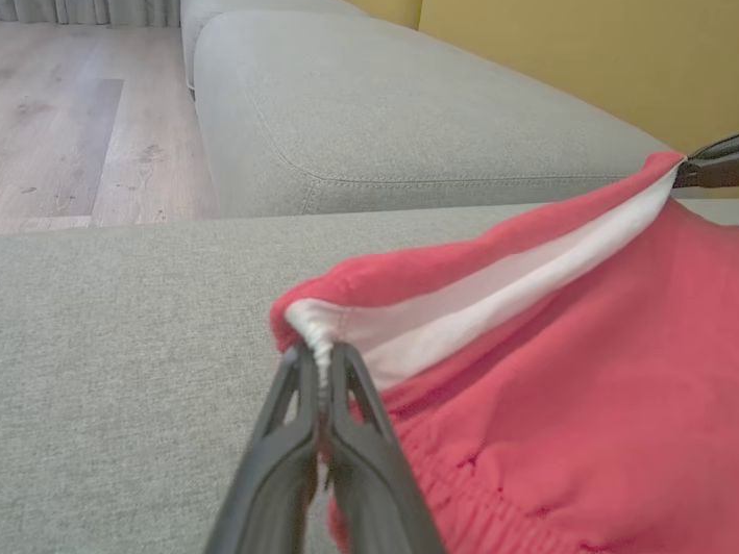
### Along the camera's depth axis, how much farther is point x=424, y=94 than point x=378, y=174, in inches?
6.9 inches.

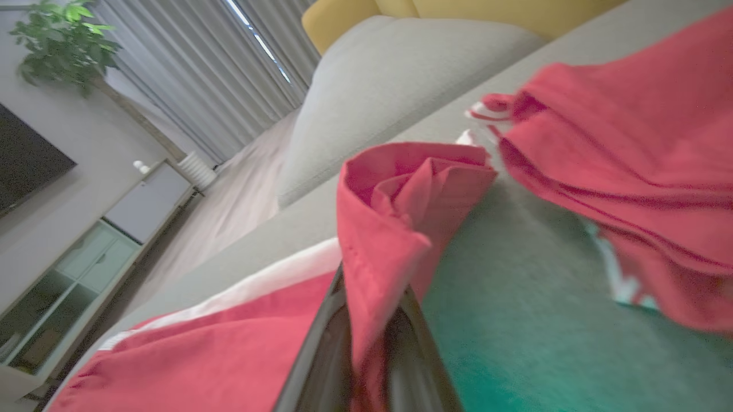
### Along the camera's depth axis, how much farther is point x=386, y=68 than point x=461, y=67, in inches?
7.0 inches.

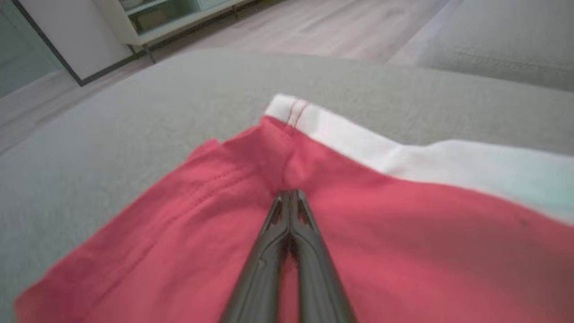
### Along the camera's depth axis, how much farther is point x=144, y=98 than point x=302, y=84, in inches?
2.2 inches.

